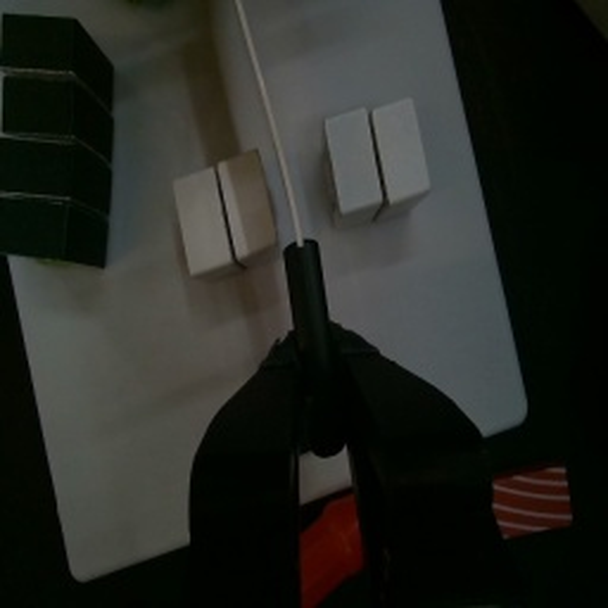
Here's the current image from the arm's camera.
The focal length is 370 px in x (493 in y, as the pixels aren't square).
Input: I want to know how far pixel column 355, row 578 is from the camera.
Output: ~19.6 centimeters
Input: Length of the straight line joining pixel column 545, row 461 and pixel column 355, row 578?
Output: ~11.4 centimeters
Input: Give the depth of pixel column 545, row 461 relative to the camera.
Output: ~20.2 centimeters
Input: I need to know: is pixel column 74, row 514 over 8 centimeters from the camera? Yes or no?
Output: yes
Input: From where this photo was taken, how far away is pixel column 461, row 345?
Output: ~20.2 centimeters
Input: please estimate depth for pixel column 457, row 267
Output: ~20.4 centimeters
